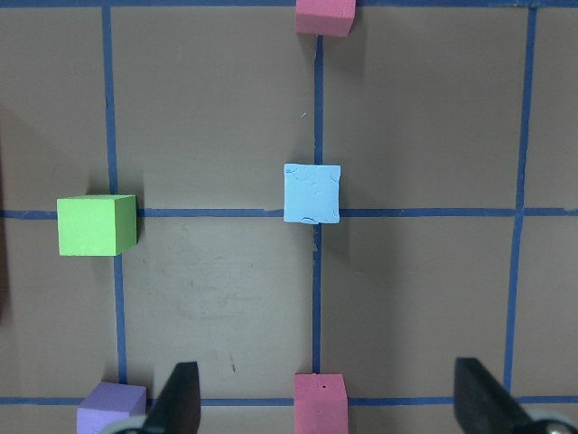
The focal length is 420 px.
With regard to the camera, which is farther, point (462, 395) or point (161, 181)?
point (161, 181)

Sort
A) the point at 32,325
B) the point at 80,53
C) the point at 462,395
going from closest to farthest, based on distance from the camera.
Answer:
the point at 462,395 < the point at 80,53 < the point at 32,325

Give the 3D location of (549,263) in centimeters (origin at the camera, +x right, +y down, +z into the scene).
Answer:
(31.4, 5.4, 50.8)

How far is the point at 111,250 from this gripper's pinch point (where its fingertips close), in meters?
0.347

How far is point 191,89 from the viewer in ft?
1.583

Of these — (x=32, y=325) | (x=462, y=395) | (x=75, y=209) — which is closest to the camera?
(x=462, y=395)

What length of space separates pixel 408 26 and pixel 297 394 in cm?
43.7

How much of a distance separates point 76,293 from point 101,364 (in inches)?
3.73

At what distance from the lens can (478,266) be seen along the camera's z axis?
508 millimetres

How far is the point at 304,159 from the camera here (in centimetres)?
49.3

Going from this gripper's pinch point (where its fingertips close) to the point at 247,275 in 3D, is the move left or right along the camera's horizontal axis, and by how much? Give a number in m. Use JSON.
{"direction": "left", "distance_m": 0.065}

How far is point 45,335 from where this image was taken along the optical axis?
1.690 ft

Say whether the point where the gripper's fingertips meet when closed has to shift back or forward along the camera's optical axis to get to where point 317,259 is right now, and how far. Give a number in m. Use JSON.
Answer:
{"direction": "forward", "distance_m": 0.346}

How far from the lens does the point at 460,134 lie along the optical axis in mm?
490

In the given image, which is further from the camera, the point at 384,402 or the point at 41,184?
the point at 384,402

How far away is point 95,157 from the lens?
1.611 feet

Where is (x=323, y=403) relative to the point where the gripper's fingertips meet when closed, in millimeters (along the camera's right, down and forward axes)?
(23, 147, 303)

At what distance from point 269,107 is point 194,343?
30.0 centimetres

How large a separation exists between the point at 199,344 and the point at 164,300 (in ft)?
0.224

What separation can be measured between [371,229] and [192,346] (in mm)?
263

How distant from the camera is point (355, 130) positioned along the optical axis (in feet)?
1.604

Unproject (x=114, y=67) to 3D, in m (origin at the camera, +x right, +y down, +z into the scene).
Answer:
(-0.203, -0.173, 0.479)

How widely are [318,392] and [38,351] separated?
1.142ft

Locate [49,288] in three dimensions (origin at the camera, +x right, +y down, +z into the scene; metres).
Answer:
(-0.295, 0.085, 0.509)

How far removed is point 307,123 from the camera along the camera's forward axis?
1.600 ft

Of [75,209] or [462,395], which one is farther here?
[75,209]

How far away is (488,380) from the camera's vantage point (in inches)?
4.97
